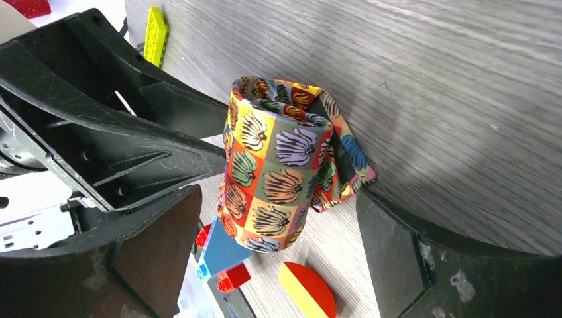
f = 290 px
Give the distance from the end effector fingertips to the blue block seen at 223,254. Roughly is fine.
5 inches.

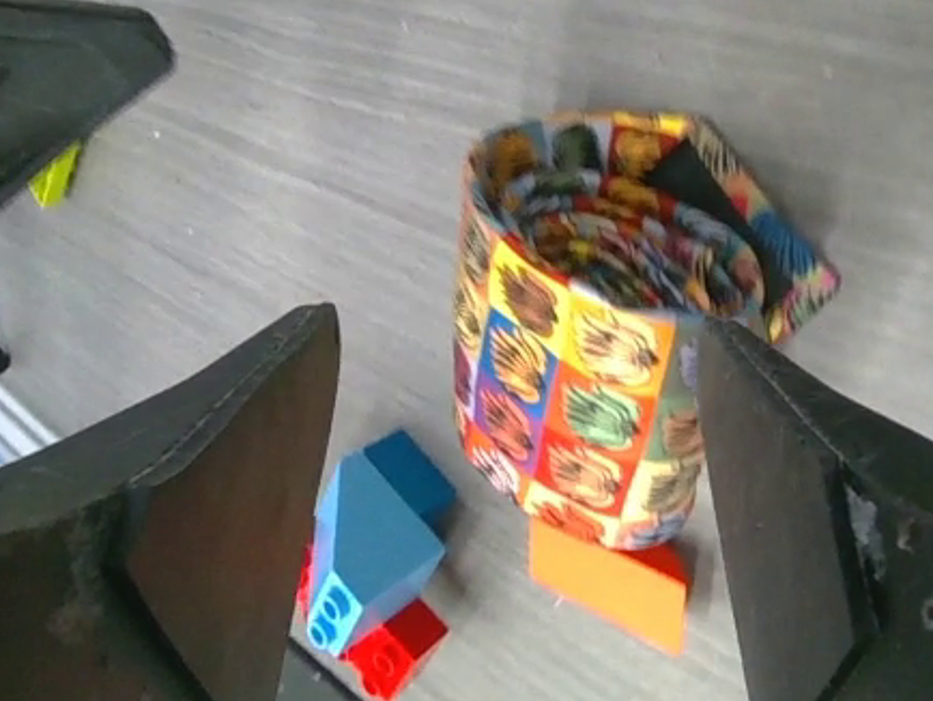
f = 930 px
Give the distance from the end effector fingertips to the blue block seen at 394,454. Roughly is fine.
8 inches.

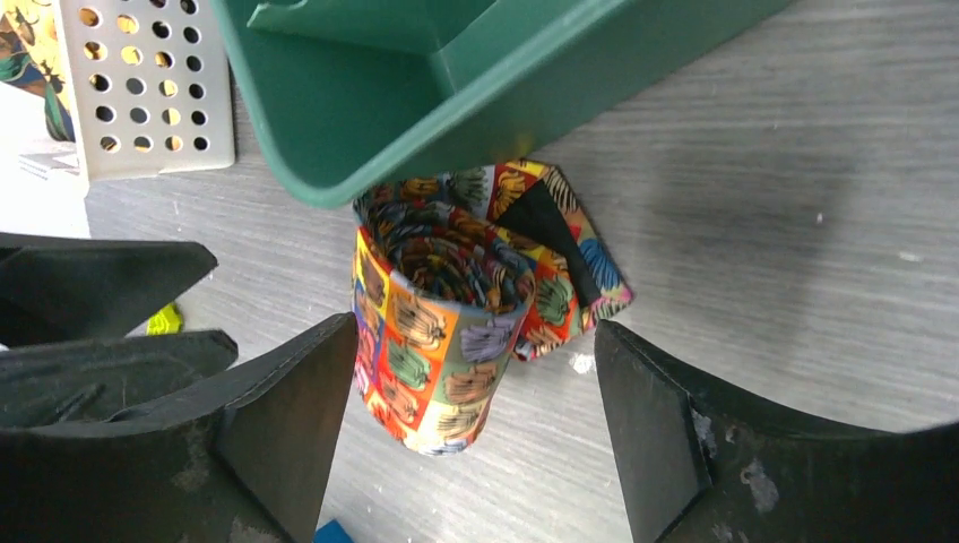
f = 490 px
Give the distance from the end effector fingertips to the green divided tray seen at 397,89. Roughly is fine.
4 inches.

